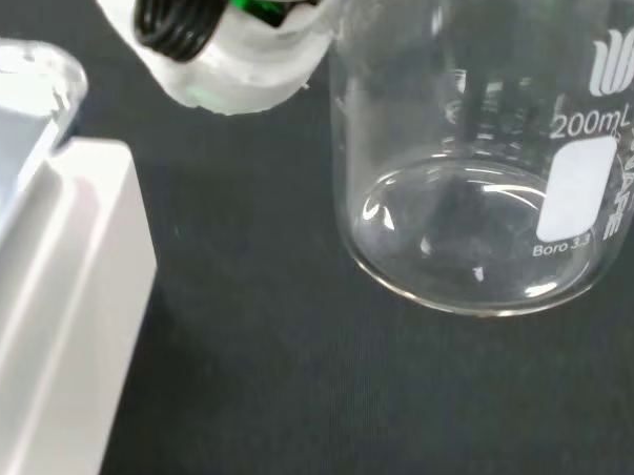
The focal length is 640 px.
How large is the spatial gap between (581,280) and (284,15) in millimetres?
140

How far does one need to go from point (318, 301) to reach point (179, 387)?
5.3 cm

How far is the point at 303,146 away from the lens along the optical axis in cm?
27.0

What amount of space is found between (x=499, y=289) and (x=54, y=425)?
0.485 ft

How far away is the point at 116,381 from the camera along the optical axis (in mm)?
173

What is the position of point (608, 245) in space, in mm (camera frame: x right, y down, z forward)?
(108, 3, 239)

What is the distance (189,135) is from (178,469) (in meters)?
0.143

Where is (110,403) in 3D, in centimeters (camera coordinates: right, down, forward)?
(-5.4, 4.3, 16.9)

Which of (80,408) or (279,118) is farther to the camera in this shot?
(279,118)

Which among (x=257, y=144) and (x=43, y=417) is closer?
(x=43, y=417)

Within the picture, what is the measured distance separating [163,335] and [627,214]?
176 millimetres

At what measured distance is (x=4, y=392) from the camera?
121 millimetres

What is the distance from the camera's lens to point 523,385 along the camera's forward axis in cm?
19.9

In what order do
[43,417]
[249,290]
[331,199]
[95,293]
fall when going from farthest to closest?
[331,199] → [249,290] → [95,293] → [43,417]

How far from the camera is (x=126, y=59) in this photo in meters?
0.305

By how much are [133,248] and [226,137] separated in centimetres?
10.2

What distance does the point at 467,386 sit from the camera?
198 mm

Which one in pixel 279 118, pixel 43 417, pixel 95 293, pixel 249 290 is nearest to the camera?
pixel 43 417

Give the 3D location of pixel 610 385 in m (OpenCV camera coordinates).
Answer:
(0.092, 0.046, 0.201)

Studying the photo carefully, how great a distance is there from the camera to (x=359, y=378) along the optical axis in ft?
0.645

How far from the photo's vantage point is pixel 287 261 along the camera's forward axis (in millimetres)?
227

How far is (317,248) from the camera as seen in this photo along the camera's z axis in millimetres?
232

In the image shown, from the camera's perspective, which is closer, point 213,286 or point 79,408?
point 79,408
